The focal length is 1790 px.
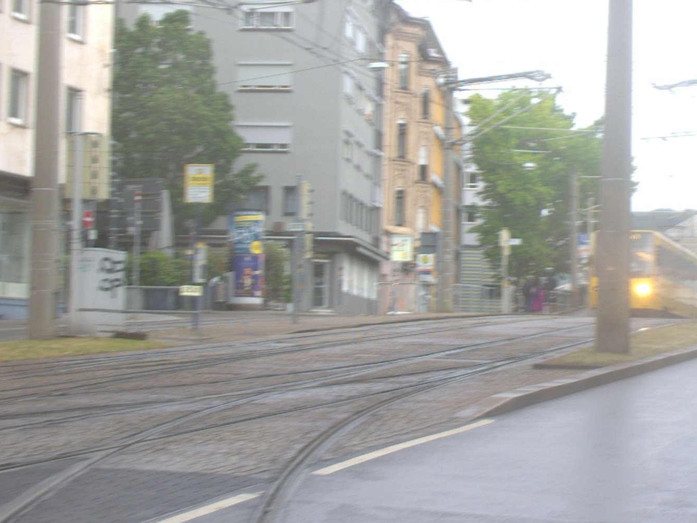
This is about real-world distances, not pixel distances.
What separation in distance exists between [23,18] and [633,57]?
77.7 ft

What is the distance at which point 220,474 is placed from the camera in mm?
12282

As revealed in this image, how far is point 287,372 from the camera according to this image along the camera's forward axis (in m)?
23.4

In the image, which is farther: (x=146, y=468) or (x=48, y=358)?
(x=48, y=358)

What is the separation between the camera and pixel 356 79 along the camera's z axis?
78.3 metres

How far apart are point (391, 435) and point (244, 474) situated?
2.97 metres

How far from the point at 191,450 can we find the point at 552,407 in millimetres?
6018

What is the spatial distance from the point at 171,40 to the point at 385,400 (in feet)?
186

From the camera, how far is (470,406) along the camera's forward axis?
1778 centimetres

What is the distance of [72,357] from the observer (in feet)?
84.8

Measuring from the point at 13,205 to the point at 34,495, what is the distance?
123 feet

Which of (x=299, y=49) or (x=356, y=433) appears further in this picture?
(x=299, y=49)

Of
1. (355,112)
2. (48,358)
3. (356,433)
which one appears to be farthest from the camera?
(355,112)

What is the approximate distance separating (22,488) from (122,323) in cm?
1998

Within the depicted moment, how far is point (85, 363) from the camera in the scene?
24781 millimetres

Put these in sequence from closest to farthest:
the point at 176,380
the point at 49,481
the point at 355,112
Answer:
the point at 49,481 < the point at 176,380 < the point at 355,112

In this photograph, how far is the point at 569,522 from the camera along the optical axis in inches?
408

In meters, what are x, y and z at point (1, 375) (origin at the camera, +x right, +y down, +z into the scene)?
(-4.28, 1.40, 22.16)

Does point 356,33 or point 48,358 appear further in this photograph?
point 356,33

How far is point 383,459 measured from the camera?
13.2m

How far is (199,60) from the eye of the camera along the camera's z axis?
2893 inches

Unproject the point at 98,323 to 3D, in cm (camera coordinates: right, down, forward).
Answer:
(-431, 106, 3095)

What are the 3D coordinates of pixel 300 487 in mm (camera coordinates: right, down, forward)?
(-309, 1465, 11706)
